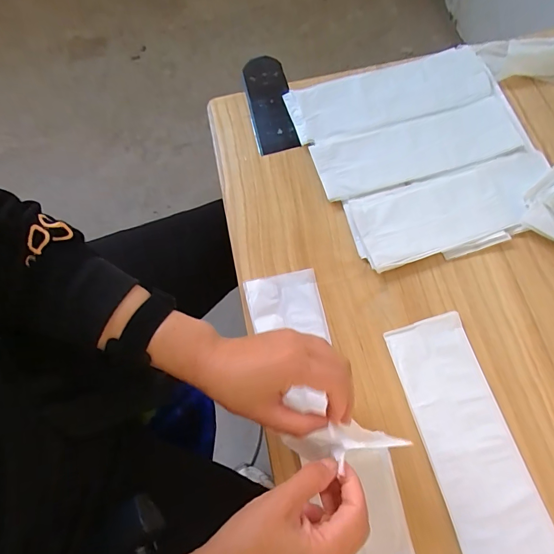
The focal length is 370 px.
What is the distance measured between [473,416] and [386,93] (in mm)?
412

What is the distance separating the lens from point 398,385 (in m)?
0.382

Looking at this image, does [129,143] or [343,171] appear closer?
[343,171]

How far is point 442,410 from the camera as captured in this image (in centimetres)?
37.2

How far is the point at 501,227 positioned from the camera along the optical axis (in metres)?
0.427

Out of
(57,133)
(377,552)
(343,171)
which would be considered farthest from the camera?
(57,133)

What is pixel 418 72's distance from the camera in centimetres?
51.6

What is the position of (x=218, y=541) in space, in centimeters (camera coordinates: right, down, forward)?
(-3.9, 17.3, 24.2)

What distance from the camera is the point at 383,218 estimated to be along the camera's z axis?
44.1 centimetres

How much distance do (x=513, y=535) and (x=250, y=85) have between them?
2.000 ft

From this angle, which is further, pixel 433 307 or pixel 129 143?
pixel 129 143

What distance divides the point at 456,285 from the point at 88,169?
3.768 ft

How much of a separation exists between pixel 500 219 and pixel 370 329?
0.202 metres

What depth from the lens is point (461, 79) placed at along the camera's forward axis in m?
0.502

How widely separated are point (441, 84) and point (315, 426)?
1.565ft

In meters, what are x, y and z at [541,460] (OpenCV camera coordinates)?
(0.255, 0.177, 0.357)

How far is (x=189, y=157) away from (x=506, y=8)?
1190 mm

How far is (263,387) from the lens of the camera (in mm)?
272

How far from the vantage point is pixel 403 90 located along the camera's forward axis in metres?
0.504

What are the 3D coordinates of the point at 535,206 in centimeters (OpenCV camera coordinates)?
(29.5, -8.0, 42.2)

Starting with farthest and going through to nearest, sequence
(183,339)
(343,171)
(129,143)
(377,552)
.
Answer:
(129,143) → (343,171) → (377,552) → (183,339)

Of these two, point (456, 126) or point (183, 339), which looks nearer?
point (183, 339)

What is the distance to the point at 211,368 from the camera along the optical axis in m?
0.279
